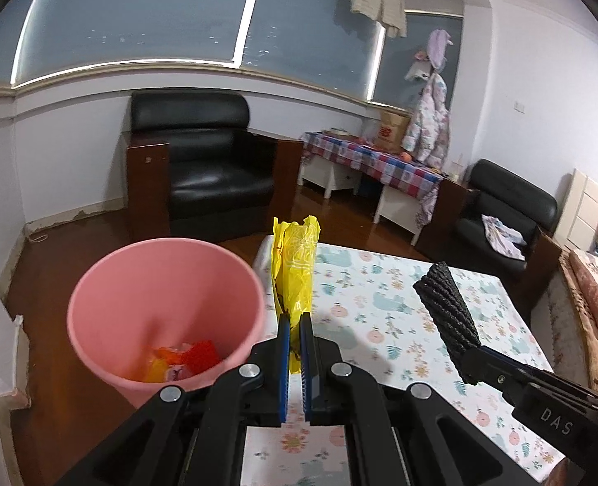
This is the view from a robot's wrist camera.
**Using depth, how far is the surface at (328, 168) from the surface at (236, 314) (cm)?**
About 201 centimetres.

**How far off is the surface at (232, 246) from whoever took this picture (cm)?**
About 130 centimetres.

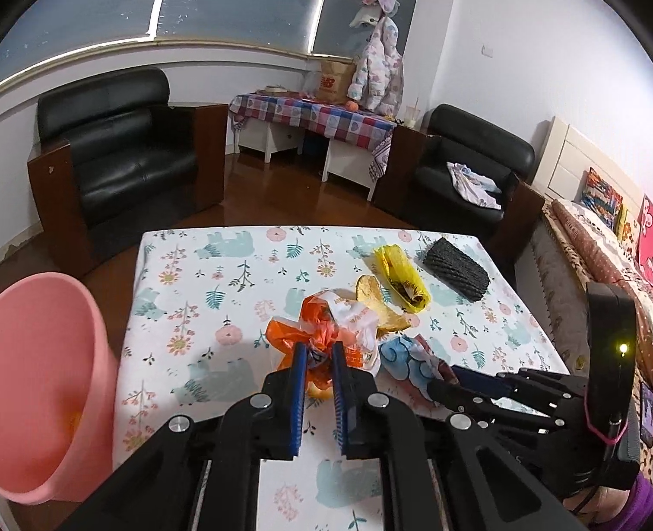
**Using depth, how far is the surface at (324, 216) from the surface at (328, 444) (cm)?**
About 134 centimetres.

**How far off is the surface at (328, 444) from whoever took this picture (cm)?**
About 16 centimetres.

